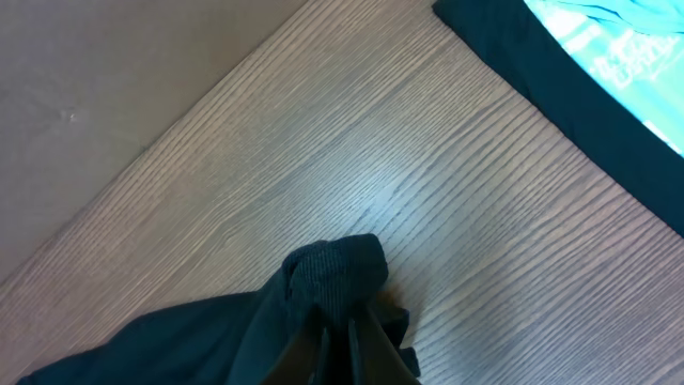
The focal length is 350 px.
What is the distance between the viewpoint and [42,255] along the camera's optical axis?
0.470 m

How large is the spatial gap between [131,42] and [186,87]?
0.091 m

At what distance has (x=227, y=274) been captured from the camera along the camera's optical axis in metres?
0.409

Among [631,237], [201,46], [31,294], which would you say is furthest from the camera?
[31,294]

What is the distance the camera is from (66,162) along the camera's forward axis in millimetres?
392

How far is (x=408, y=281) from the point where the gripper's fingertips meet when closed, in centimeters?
28.5

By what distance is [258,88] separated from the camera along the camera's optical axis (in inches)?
17.30

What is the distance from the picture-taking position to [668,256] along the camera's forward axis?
1.042 ft

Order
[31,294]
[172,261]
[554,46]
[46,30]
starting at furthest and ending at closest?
1. [31,294]
2. [172,261]
3. [554,46]
4. [46,30]

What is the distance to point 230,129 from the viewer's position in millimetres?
439

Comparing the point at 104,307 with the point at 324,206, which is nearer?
the point at 324,206

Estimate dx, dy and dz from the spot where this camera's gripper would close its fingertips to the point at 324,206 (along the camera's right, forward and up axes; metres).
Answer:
(-0.016, 0.301, 0.017)

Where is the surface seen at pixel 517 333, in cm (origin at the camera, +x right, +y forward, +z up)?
(17.4, 33.4, -13.8)

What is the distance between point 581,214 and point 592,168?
0.048 meters

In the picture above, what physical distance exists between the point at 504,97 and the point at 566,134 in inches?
2.82

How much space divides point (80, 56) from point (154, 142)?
158 millimetres

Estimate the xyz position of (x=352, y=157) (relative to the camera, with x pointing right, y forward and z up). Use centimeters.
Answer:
(1.5, 39.8, 3.8)

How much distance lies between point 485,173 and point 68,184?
0.486 m

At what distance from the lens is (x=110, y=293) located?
0.438 meters

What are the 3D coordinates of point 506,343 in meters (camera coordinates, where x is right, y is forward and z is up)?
(0.163, 0.335, -0.149)

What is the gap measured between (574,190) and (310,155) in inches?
11.01

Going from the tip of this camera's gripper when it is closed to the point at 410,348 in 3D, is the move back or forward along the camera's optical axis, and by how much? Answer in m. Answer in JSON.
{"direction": "forward", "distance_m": 0.256}

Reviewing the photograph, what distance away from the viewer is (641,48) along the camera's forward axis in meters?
0.343

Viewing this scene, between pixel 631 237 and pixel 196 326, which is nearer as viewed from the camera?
pixel 631 237

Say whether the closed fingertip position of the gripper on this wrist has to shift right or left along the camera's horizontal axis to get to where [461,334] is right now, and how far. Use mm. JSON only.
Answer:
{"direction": "right", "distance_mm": 122}

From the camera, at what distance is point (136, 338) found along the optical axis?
40.7 cm
